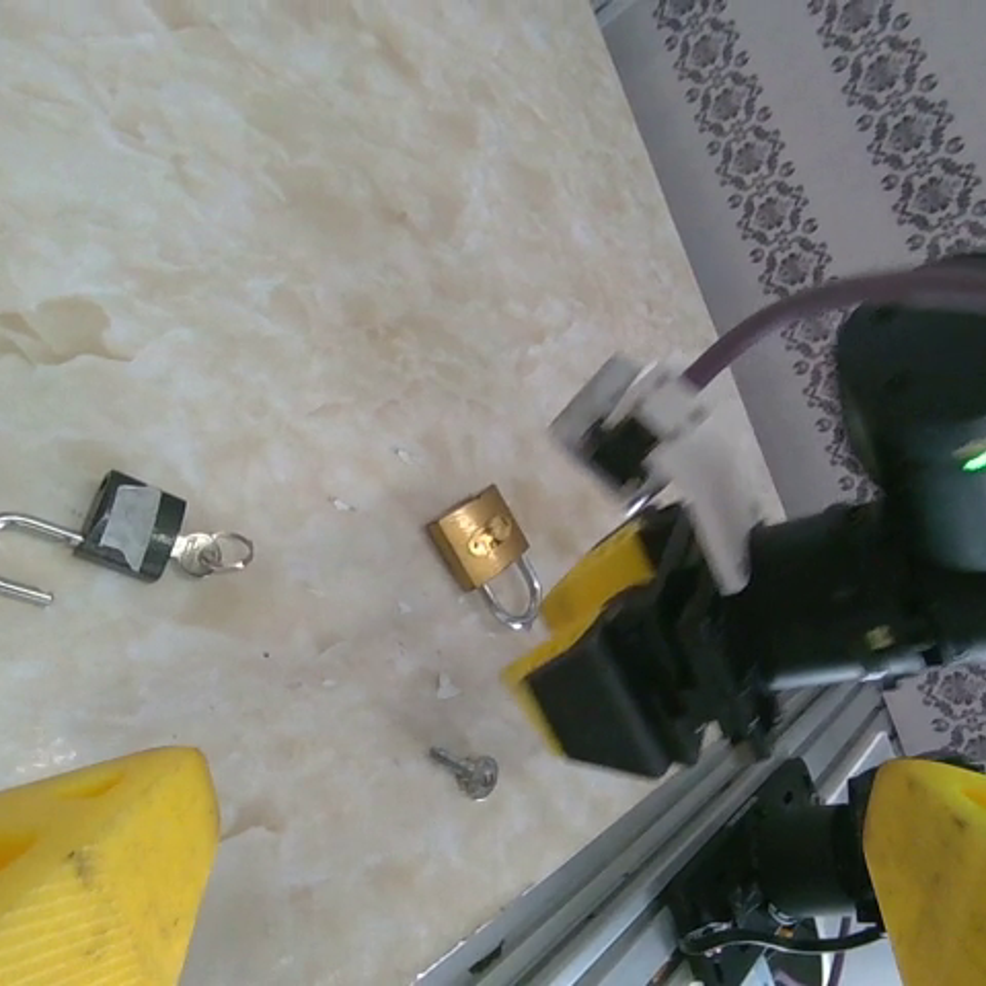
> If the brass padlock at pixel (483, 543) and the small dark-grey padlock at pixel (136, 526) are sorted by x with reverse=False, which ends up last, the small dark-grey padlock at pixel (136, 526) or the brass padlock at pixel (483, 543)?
the brass padlock
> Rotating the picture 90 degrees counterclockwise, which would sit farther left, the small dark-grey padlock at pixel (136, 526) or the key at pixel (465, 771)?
the small dark-grey padlock
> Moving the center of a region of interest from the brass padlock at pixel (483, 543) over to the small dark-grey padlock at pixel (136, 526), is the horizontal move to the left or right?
left
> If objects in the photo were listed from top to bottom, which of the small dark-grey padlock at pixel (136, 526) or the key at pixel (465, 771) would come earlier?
the small dark-grey padlock
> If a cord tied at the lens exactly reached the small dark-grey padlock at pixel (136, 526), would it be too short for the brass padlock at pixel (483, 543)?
yes
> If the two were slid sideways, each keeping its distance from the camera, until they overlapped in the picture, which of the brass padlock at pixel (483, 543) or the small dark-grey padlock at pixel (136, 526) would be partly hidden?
the brass padlock
